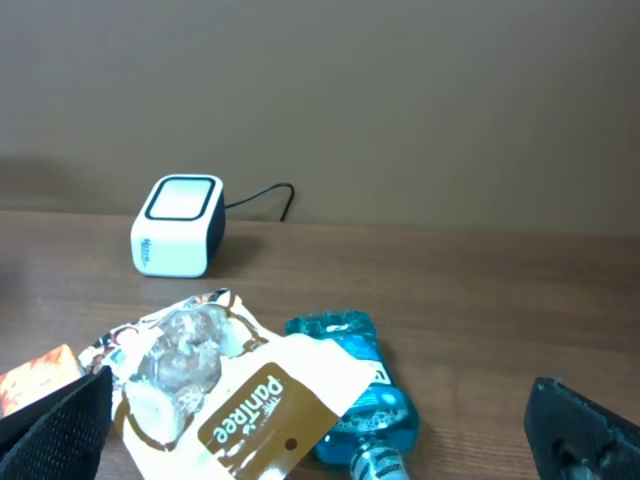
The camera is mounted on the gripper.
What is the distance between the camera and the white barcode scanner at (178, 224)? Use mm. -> 485 mm
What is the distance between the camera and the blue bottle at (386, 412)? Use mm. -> 281 mm
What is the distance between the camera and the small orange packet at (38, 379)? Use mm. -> 302 mm
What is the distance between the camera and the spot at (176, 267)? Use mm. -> 493 mm
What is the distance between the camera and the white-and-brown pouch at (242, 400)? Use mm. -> 288 mm
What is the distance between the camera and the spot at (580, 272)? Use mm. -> 506 mm
